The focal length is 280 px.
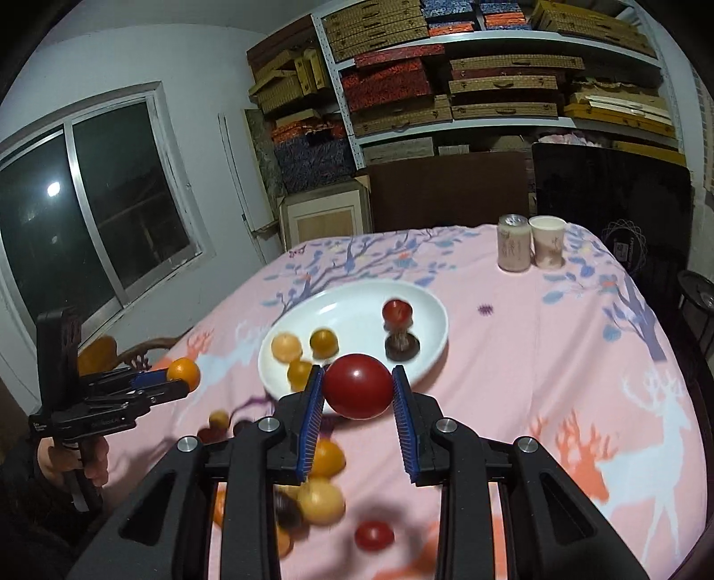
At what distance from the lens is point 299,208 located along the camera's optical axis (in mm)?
1604

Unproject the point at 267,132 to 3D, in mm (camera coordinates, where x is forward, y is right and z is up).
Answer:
(1537, -627, 1171)

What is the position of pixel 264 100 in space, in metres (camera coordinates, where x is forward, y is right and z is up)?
(1.368, -0.622, 1.350)

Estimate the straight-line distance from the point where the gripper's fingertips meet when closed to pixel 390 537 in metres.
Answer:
0.14

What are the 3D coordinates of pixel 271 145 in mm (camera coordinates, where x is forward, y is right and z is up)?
(1593, -600, 1089)

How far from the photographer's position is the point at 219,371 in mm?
392

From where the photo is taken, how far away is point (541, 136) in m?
0.94

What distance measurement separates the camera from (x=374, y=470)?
0.22 meters

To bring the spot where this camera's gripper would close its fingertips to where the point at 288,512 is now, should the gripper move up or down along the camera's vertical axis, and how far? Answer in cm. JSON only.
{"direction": "down", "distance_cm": 11.9}

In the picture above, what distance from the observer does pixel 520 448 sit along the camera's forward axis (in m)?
0.06

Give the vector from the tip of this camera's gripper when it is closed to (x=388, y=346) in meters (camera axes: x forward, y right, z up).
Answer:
(0.199, 0.034, -0.014)

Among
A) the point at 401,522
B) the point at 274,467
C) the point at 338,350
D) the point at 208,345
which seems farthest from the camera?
the point at 208,345

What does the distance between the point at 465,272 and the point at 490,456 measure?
1.482 feet

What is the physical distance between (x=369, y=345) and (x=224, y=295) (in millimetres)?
1385

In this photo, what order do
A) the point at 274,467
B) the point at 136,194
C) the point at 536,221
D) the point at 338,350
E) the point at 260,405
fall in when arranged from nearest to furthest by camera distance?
the point at 274,467 < the point at 260,405 < the point at 338,350 < the point at 536,221 < the point at 136,194

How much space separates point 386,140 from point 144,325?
1.58m

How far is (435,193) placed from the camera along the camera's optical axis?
4.162ft

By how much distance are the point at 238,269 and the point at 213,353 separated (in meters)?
1.25

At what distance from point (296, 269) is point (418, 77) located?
105.8 cm

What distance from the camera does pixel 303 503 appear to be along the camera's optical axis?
0.17 m

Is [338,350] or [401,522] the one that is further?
[338,350]

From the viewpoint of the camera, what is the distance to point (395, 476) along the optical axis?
209mm

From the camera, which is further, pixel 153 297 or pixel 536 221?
pixel 153 297

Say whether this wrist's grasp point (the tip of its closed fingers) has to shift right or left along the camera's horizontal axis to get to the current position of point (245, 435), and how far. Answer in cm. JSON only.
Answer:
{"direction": "left", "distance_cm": 3.5}

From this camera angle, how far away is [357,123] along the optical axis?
124.9 cm

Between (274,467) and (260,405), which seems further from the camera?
(260,405)

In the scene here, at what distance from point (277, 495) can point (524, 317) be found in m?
0.36
